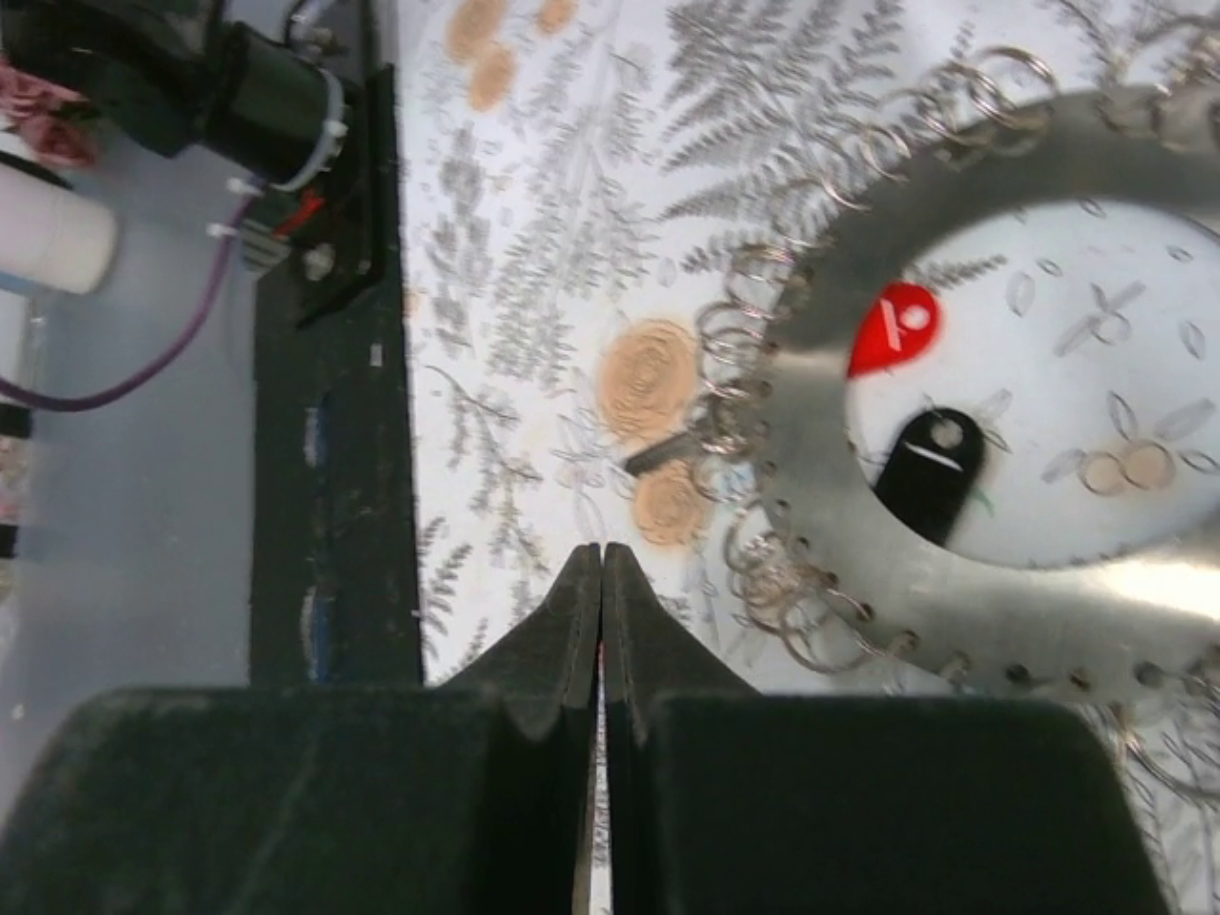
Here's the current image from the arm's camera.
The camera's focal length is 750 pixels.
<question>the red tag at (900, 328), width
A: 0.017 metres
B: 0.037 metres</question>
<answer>A</answer>
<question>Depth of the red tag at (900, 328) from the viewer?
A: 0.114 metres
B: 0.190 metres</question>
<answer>B</answer>
